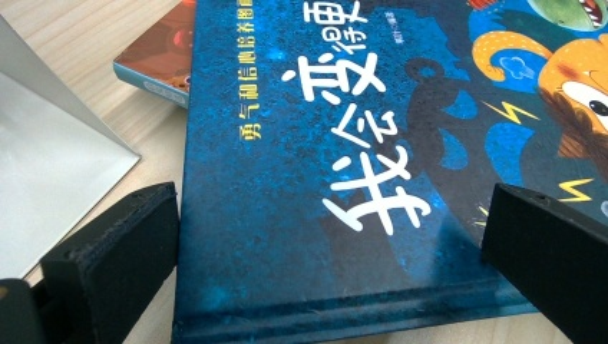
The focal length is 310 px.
Question: For this photo, is the spot at pixel [109, 92] or the spot at pixel [321, 297] closer to the camera?
Answer: The spot at pixel [321, 297]

Question: Which of these is closer to the viewer: the spot at pixel [52, 82] or the spot at pixel [343, 330]?
Answer: The spot at pixel [343, 330]

Question: Checking: how far is the spot at pixel [469, 185] from my camera right now (centimeters)?
Answer: About 9.7 centimetres

Question: what is distance between the spot at pixel [248, 128] and the spot at pixel [311, 129]
(in centimeters)
Answer: About 2.0 centimetres

Question: Tell me if the spot at pixel [248, 128] is beyond 4.5 centimetres from the camera.
Answer: Yes

Question: How far from the camera would you say the spot at pixel [311, 129] is (centimeters)?
Answer: About 10.1 centimetres

